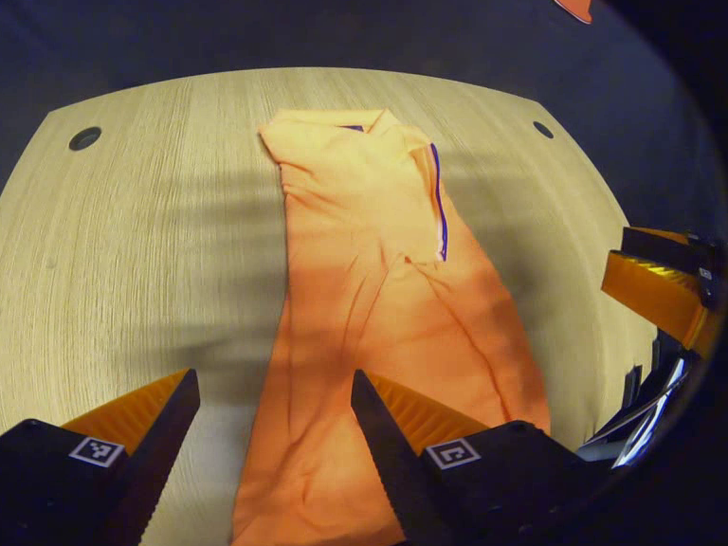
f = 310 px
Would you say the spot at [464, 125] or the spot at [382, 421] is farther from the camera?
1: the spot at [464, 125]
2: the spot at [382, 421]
1: the spot at [464, 125]

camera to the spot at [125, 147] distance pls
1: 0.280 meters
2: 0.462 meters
1: 0.280 meters

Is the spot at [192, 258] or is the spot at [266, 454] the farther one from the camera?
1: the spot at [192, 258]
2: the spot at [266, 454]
1: the spot at [192, 258]

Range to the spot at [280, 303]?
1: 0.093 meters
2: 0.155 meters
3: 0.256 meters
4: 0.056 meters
3: 0.256 meters

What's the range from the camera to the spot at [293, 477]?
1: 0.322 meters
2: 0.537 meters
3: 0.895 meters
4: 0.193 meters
4: 0.193 meters

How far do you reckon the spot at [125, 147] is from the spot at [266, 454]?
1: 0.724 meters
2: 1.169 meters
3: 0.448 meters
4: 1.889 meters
3: 0.448 meters

